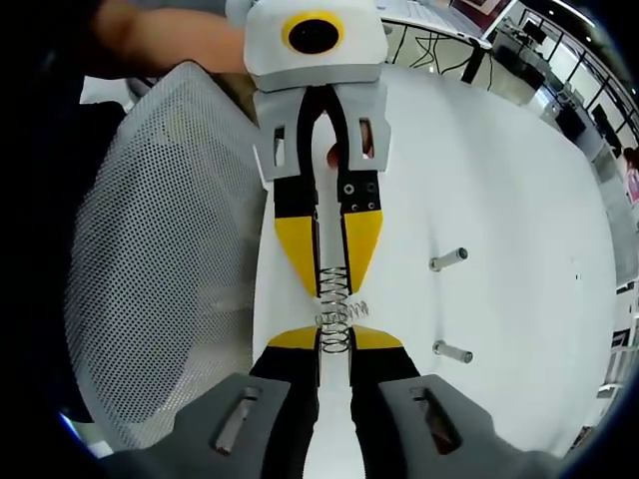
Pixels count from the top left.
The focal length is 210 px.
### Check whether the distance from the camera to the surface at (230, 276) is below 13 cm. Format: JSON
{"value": false}

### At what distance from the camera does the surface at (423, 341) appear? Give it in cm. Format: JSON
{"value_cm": 18.5}

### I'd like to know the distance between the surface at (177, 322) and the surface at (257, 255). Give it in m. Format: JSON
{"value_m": 0.131}

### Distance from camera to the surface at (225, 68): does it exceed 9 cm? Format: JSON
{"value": true}

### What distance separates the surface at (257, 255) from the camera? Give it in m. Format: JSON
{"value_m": 0.257}

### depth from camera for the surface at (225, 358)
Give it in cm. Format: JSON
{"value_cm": 18.9}

